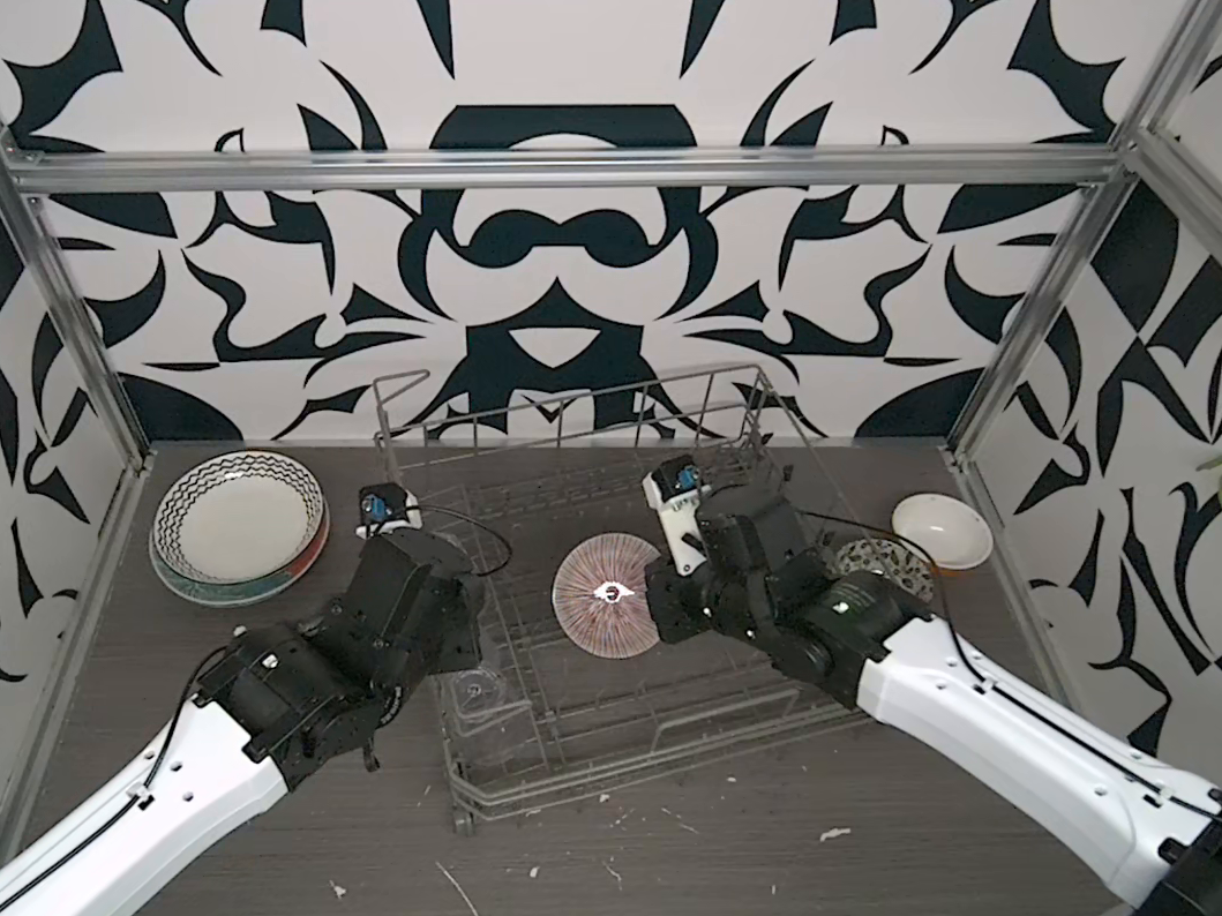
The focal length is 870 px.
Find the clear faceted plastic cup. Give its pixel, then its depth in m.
(477, 728), 0.734 m
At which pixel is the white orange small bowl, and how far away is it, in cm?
(946, 532), 110.4 cm
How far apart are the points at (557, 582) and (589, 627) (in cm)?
6.2
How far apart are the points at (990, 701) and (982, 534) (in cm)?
66.5
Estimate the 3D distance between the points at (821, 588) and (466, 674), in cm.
36.8
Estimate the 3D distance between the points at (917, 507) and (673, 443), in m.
0.341
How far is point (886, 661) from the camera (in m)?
0.535
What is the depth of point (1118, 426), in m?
0.970
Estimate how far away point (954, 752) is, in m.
0.523
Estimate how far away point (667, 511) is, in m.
0.726
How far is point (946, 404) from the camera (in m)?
1.223
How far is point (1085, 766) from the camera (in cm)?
46.6
